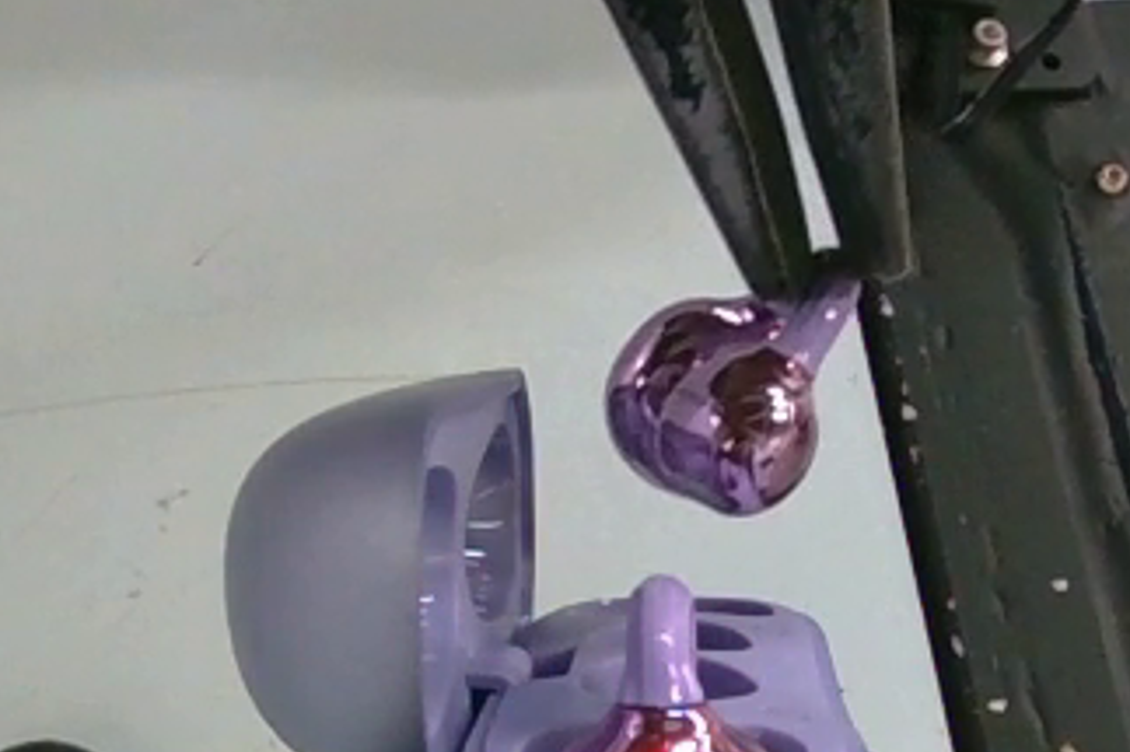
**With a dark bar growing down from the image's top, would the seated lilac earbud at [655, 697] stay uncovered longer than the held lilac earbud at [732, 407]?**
Yes

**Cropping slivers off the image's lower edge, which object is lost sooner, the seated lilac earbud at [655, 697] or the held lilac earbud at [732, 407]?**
The seated lilac earbud

